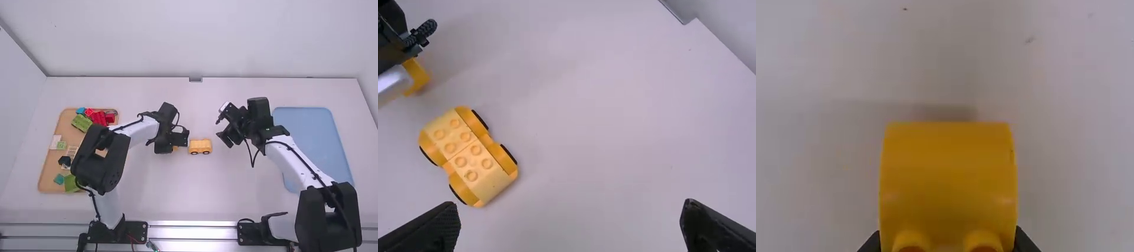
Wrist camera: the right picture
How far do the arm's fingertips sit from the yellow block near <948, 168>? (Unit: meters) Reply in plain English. The yellow block near <948, 168> is located 0.033 m from the end effector's fingertips.
